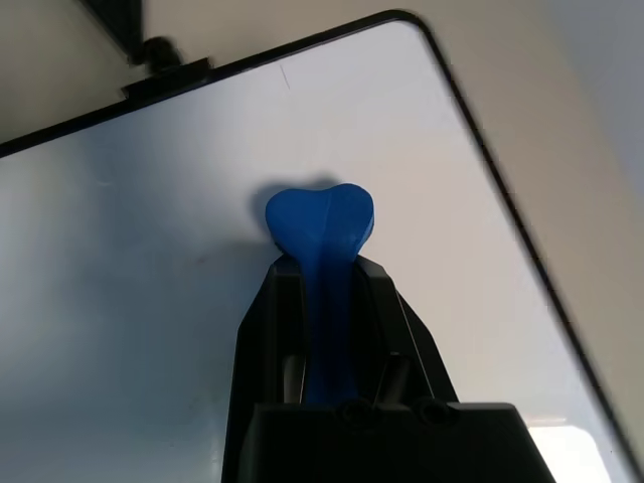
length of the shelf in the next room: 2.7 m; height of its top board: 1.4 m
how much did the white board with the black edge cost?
i can't tell what it cost from a photo.
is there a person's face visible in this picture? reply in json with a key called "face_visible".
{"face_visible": false}
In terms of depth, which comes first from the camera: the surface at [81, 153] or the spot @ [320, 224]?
spot @ [320, 224]
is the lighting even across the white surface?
no, it's brighter toward the right and shadowy on the left.
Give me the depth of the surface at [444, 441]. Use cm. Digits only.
6.2
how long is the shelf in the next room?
the shelf in the next room is 2.7 m long.
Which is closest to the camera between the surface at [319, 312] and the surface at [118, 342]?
surface at [319, 312]
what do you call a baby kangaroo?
a joey
